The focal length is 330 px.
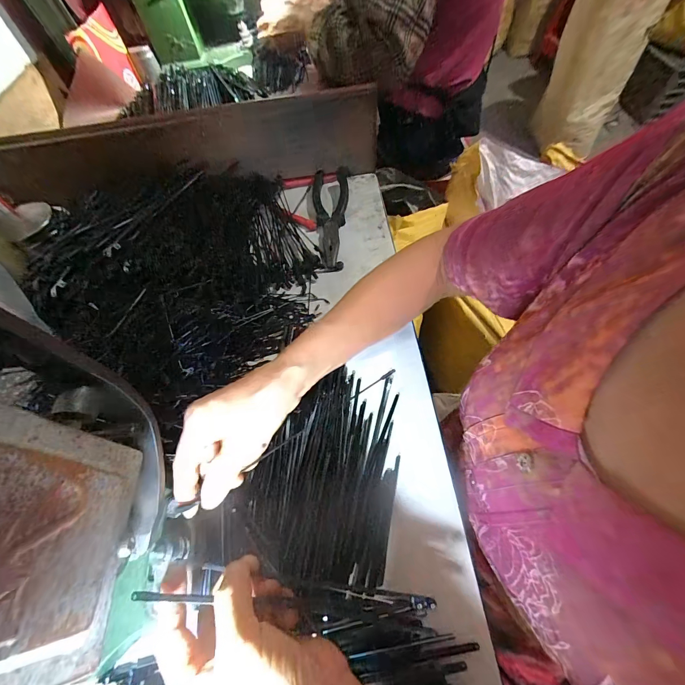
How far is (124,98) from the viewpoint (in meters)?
0.700

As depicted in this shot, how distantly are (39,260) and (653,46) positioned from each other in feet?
8.199

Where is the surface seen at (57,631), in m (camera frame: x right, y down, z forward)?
(-0.103, 0.105, 0.120)

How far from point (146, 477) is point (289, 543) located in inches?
4.94

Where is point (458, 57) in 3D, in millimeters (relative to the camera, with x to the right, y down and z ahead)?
(244, -600, 699)

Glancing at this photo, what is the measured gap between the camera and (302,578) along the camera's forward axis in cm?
25.9

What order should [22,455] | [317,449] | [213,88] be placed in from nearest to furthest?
[22,455], [317,449], [213,88]

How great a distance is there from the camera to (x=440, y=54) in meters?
0.667

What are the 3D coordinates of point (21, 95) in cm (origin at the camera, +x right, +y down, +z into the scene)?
(-54.4, -41.9, 56.2)

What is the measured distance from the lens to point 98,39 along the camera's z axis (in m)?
0.639

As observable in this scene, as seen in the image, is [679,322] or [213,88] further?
[213,88]

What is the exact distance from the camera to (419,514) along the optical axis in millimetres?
284

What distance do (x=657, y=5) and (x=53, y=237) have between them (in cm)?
203.7

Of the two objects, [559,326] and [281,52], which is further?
[281,52]

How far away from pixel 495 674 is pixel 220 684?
180 mm

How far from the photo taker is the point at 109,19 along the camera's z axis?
0.653m

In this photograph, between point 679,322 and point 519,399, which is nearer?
point 679,322

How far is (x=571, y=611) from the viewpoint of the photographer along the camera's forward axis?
17.8cm

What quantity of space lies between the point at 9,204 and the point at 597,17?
1927 mm

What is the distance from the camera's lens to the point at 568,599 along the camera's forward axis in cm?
18.0

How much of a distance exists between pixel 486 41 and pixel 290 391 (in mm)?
907

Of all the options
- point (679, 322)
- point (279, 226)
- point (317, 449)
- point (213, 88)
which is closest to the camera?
point (679, 322)

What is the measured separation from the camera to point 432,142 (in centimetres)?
84.9
